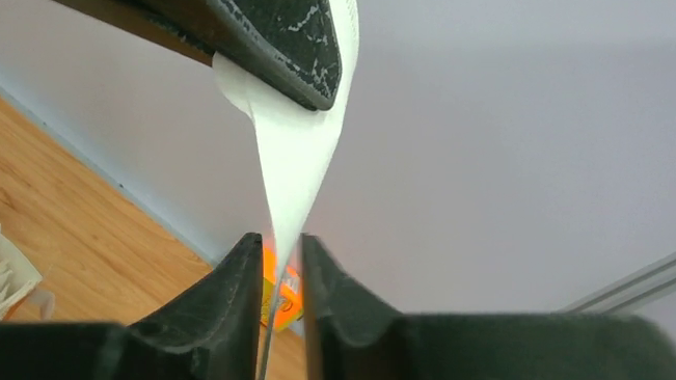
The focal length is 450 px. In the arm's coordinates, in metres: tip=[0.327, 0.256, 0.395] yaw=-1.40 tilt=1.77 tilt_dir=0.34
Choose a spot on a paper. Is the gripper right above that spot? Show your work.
Paper: at (295, 132)
Spot straight below the gripper: below the picture
Error right in the picture ≈ -0.026 m
Error up in the picture ≈ -0.021 m (as if seen from straight overhead; perspective puts the point's pixel above the landing spot)
Picture right, in the arm's axes = (cos(yaw), sin(yaw)) = (cos(-1.40), sin(-1.40)) = (0.170, -0.985)
Picture up, in the arm's axes = (-sin(yaw), cos(yaw)) = (0.985, 0.170)
Move = error right × picture right + error up × picture up = -0.026 × (0.170, -0.985) + (-0.021) × (0.985, 0.170) = (-0.025, 0.022) m
Goal = tip + move = (0.327, 0.256) + (-0.025, 0.022) = (0.302, 0.278) m
Length of the move = √((-0.025)² + 0.022²) = 0.033 m
Lined up (within 0.02 m)? 0.033 ≥ 0.02, so no
